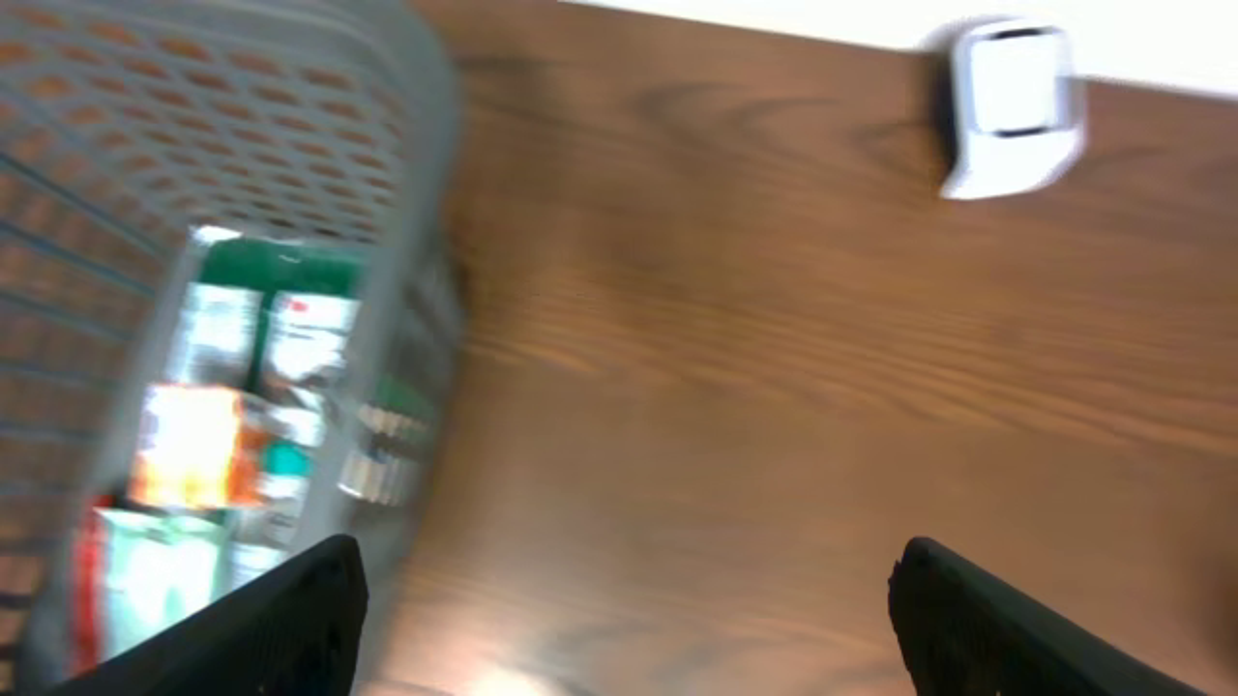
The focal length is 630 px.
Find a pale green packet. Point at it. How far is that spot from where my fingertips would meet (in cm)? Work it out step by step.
Where the fingertips would meet: at (617, 571), depth ≈ 9.5 cm
Pale green packet: at (165, 569), depth ≈ 40.2 cm
Ahead = object depth - fingertip depth = 40.2 - 9.5 = 30.7 cm
Right of the fingertips ≈ -29.5 cm
Down from the fingertips ≈ 10.9 cm
Straight-line distance = sqrt(ahead^2 + right^2 + down^2) = sqrt(30.7^2 + (-29.5)^2 + 10.9^2) = 43.9 cm
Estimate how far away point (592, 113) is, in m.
0.57
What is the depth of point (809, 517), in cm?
49.1
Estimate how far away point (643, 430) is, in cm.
50.2
